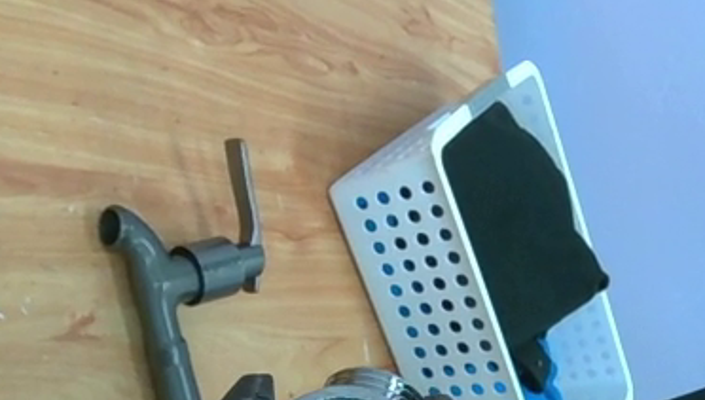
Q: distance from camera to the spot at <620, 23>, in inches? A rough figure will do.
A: 32 in
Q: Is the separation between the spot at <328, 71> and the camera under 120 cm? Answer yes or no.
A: Yes
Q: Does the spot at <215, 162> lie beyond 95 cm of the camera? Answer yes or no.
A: No
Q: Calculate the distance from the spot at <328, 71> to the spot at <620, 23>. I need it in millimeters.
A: 400 mm
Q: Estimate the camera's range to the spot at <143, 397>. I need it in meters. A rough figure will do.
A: 0.36 m
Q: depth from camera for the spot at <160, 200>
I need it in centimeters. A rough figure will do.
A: 40 cm
